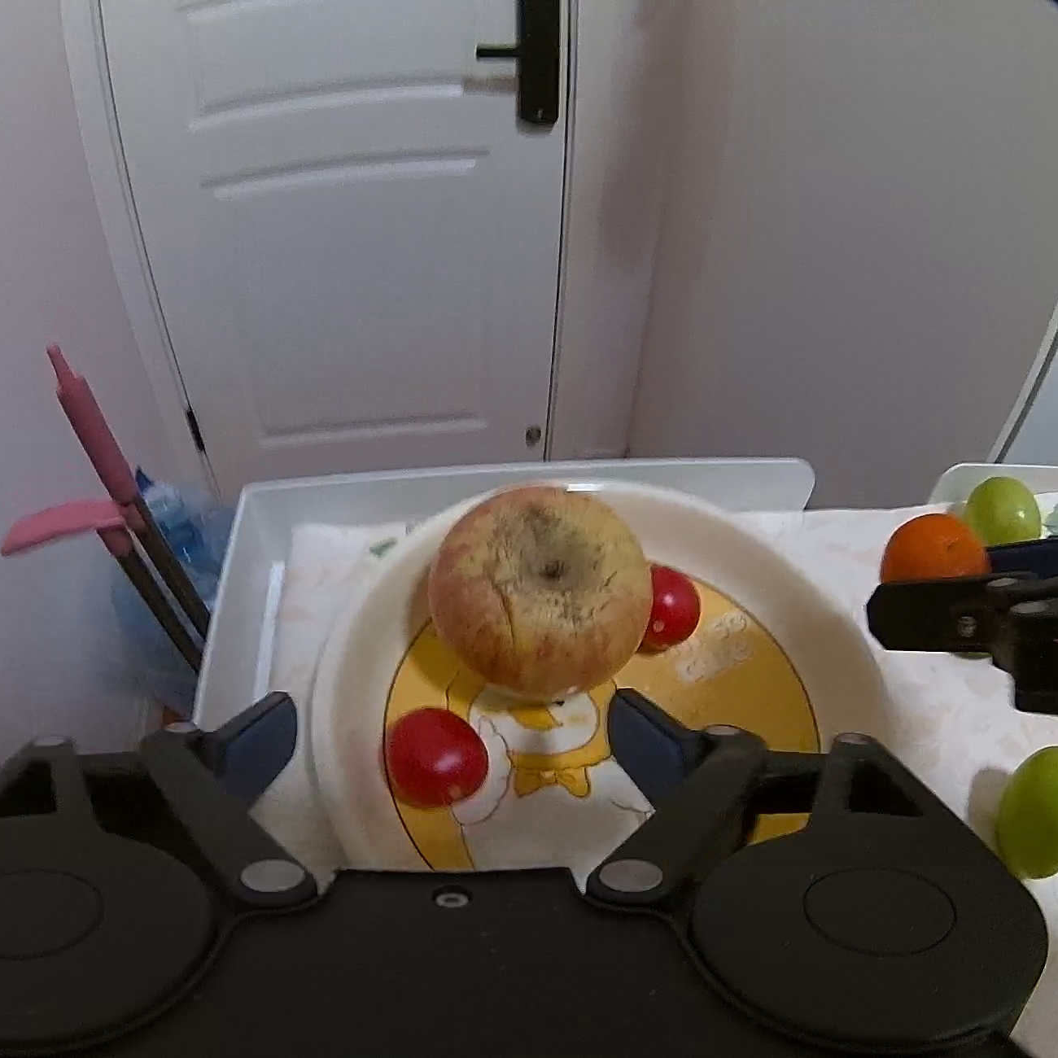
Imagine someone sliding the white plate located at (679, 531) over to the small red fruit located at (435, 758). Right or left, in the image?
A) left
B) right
A
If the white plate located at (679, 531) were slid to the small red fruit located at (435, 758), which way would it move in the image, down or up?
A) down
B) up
A
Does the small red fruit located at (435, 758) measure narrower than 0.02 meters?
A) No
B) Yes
A
